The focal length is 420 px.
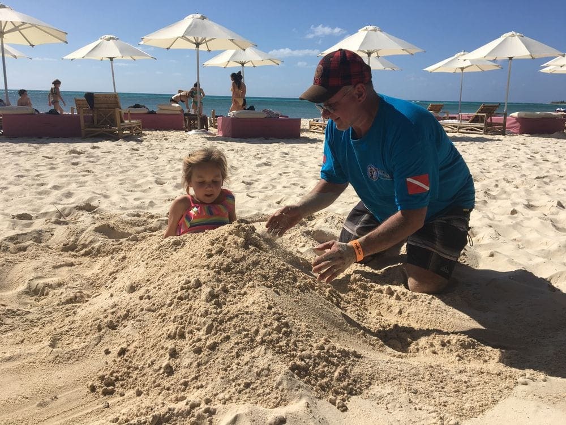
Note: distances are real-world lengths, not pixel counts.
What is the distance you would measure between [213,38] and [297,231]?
8.71m

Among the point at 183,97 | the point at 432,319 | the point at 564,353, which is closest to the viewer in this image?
the point at 564,353

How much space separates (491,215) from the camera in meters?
4.02

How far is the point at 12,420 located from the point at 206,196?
1.63 metres

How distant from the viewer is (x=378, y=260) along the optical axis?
10.6 feet

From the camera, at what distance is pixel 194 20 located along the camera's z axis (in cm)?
1103

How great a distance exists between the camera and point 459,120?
45.7 ft

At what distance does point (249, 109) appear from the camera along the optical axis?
10633 mm

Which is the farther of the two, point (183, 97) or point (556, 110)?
point (556, 110)

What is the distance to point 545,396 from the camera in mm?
1679

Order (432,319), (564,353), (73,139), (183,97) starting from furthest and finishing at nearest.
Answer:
(183,97), (73,139), (432,319), (564,353)

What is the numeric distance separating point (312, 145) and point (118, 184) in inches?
198

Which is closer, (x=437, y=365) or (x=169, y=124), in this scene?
(x=437, y=365)

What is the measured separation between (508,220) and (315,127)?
9.77 metres

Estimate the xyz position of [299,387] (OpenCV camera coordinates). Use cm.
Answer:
(6, 66, 158)

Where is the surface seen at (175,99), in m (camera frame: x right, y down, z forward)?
(-3.54, -3.71, 13.84)

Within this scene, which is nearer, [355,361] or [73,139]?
[355,361]

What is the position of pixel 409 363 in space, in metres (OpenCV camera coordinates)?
(0.56, 0.67, 1.88)

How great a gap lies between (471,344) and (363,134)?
126 cm

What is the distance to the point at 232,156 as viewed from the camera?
7.36 m

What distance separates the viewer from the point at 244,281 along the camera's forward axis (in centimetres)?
204

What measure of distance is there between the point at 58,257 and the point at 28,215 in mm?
967

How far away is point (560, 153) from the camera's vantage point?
26.9 ft
